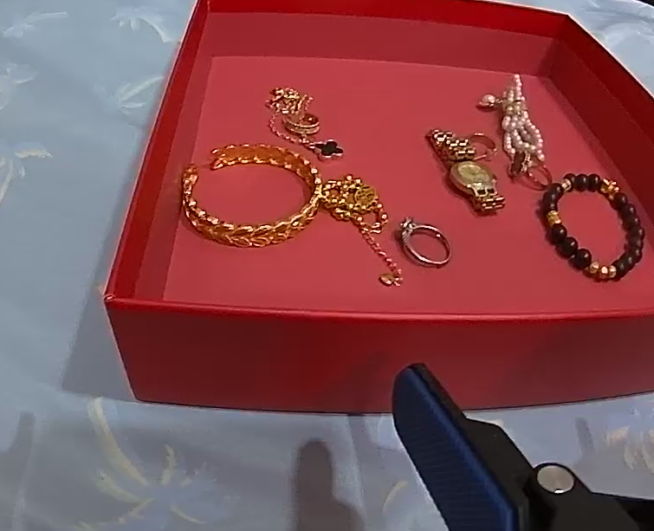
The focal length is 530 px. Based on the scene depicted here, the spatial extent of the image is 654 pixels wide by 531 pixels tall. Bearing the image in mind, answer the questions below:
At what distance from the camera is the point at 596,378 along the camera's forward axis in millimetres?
156

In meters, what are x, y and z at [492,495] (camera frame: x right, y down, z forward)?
(0.029, 0.037, 0.079)

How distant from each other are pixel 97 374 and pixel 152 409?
0.02 metres

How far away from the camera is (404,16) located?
0.987 ft

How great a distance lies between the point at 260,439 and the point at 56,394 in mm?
64

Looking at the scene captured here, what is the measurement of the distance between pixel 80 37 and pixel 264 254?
0.736 ft

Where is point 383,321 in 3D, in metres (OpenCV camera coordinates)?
(0.013, 0.013, 0.124)

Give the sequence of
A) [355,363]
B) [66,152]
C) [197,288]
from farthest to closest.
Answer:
[66,152] → [197,288] → [355,363]

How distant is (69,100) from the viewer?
0.849 ft

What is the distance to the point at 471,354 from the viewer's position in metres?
0.14

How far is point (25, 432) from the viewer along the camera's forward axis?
134 mm

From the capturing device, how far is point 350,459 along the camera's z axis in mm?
148

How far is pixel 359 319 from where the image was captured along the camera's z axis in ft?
0.40

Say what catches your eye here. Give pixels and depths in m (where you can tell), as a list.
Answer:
- gold watch (469,173): 0.238 m
- gold bangle (249,205)
- shallow red box (437,351): 0.135 m
- silver ring (424,244)
- dark bead bracelet (591,236)
- gold chain (299,121)

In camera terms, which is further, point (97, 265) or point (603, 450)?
point (97, 265)

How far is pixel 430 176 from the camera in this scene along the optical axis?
24.4 cm

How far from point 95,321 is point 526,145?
0.22 meters

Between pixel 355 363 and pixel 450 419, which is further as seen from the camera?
pixel 355 363
